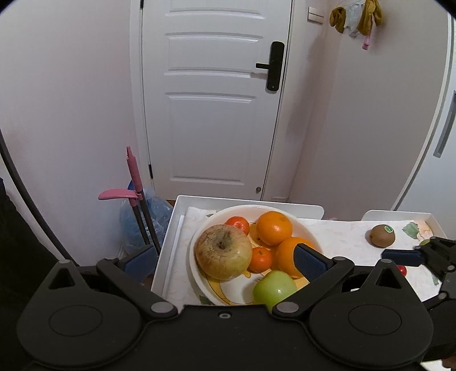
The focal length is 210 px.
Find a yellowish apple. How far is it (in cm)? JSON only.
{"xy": [223, 252], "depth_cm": 24.4}
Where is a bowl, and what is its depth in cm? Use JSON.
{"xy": [298, 229], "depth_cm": 33.5}
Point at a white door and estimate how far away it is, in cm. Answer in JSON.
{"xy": [214, 100], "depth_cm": 105.9}
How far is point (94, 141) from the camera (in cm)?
73.8
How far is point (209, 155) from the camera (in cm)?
127.7
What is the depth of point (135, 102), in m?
1.040
